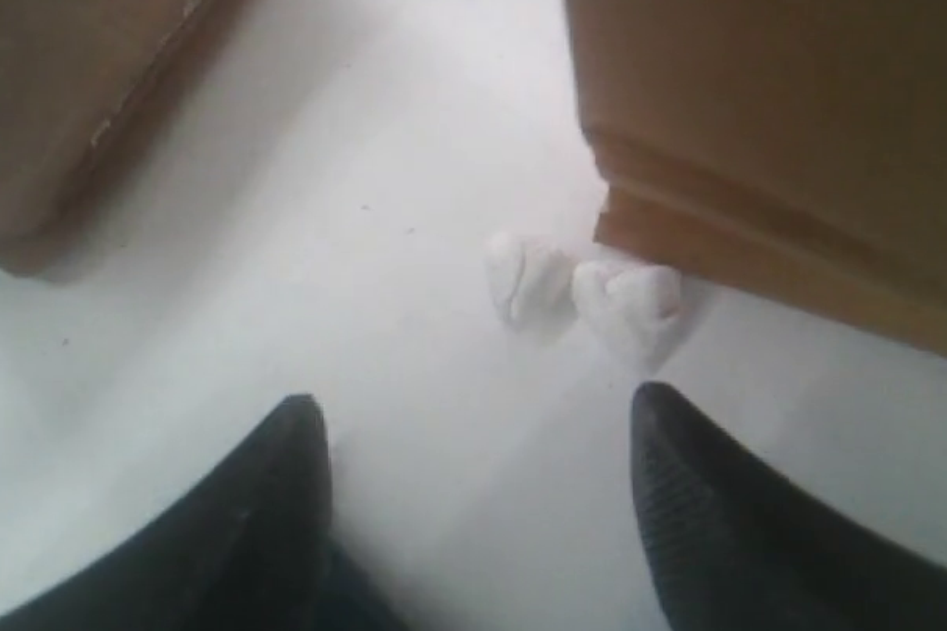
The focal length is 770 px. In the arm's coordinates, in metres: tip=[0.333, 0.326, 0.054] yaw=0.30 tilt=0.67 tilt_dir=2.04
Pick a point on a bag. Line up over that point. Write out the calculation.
Bag: at (779, 91)
Spot straight below the gripper: (493, 467)
Offset right in the image ≈ 0.038 m
Offset up in the image ≈ 0.039 m
Image right, in the arm's axes = (cos(yaw), sin(yaw)) = (cos(0.30), sin(0.30)) = (0.955, 0.296)
Image up, in the arm's axes = (-sin(yaw), cos(yaw)) = (-0.296, 0.955)
Move = offset right × image right + offset up × image up = 0.038 × (0.955, 0.296) + 0.039 × (-0.296, 0.955) = (0.025, 0.048) m
Goal = tip + move = (0.333, 0.326) + (0.025, 0.048) = (0.358, 0.374) m
Length of the move = √(0.025² + 0.048²) = 0.054 m
Lined up already (within 0.02 m)? 0.054 ≥ 0.02, so no
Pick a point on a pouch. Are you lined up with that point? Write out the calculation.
Pouch: at (89, 58)
Spot straight below the gripper: (493, 467)
Offset right in the image ≈ -0.093 m
Offset up in the image ≈ 0.091 m
Image right, in the arm's axes = (cos(yaw), sin(yaw)) = (cos(0.30), sin(0.30)) = (0.955, 0.296)
Image up, in the arm's axes = (-sin(yaw), cos(yaw)) = (-0.296, 0.955)
Move = offset right × image right + offset up × image up = -0.093 × (0.955, 0.296) + 0.091 × (-0.296, 0.955) = (-0.116, 0.059) m
Goal = tip + move = (0.333, 0.326) + (-0.116, 0.059) = (0.217, 0.385) m
Length of the move = √((-0.116)² + 0.059²) = 0.130 m
Lined up (within 0.02 m)? 0.130 ≥ 0.02, so no
